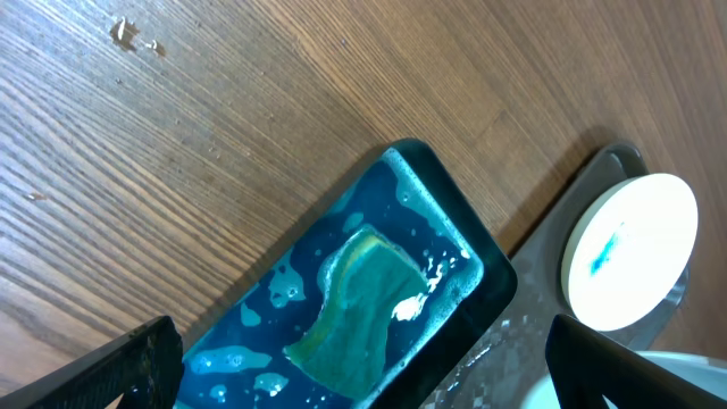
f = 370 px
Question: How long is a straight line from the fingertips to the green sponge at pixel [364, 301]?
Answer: ~17.9 centimeters

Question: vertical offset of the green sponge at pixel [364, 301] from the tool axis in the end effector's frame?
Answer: down 11.0 centimeters

